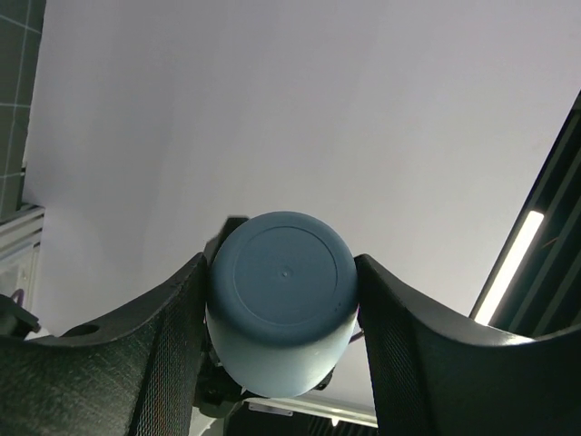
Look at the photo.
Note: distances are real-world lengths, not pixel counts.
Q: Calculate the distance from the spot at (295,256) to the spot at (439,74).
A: 64 centimeters
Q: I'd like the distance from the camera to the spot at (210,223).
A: 70 centimeters
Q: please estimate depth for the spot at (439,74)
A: 65 centimeters
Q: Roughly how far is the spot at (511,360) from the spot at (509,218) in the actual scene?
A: 82 centimeters
